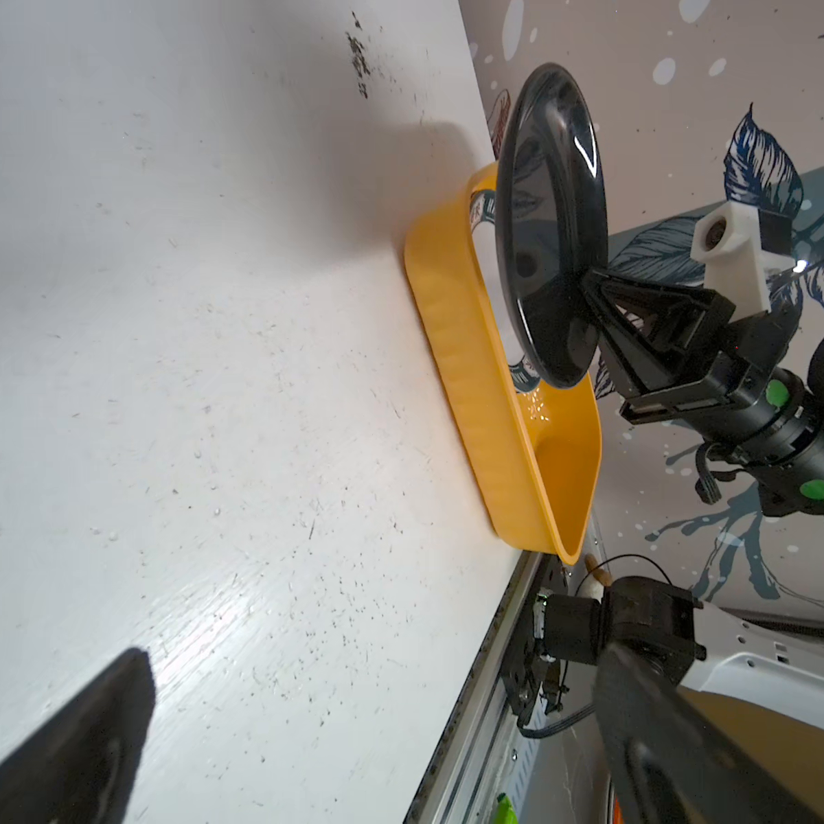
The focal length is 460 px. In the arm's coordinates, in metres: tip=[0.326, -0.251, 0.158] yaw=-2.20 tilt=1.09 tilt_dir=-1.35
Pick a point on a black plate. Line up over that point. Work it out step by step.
Black plate: pixel (556, 132)
Spot straight below the gripper: (78, 608)
Offset right in the picture ≈ 0.139 m
Offset up in the picture ≈ 0.216 m
Picture right, in the arm's axes = (cos(yaw), sin(yaw)) = (cos(-2.20), sin(-2.20)) = (-0.589, -0.808)
Picture up, in the arm's axes = (-sin(yaw), cos(yaw)) = (0.808, -0.589)
Move = offset right × picture right + offset up × picture up = 0.139 × (-0.589, -0.808) + 0.216 × (0.808, -0.589) = (0.093, -0.240) m
Goal = tip + move = (0.326, -0.251) + (0.093, -0.240) = (0.419, -0.491) m
Length of the move = √(0.093² + (-0.240)²) = 0.257 m
Already lined up (within 0.02 m)? 0.257 ≥ 0.02, so no
